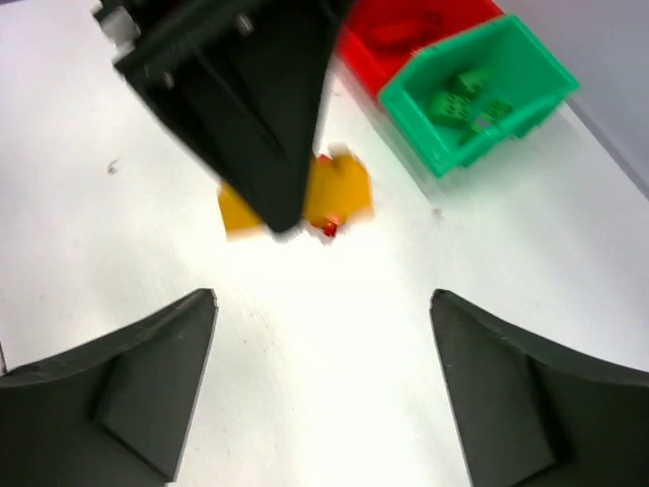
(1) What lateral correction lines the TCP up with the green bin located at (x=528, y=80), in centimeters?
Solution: right 23.9
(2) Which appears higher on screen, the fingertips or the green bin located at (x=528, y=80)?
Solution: the green bin located at (x=528, y=80)
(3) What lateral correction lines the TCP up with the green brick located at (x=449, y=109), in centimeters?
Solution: right 14.7
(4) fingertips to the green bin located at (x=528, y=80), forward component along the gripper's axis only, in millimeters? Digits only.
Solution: 362
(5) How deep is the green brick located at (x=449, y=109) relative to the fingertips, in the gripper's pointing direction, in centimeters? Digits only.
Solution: 34.0
